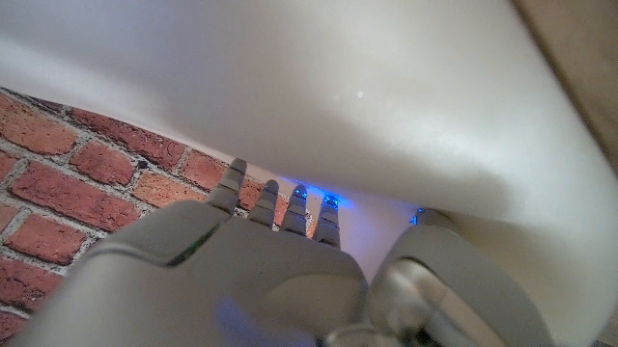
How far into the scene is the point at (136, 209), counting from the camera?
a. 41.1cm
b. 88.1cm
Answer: a
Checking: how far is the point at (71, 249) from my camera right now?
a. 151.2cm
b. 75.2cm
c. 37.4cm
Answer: c
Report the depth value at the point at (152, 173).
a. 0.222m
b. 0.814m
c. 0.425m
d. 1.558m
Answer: c
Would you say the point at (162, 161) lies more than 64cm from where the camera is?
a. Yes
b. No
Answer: b
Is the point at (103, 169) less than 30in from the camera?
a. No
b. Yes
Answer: b
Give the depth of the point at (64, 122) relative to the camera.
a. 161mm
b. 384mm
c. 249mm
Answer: b
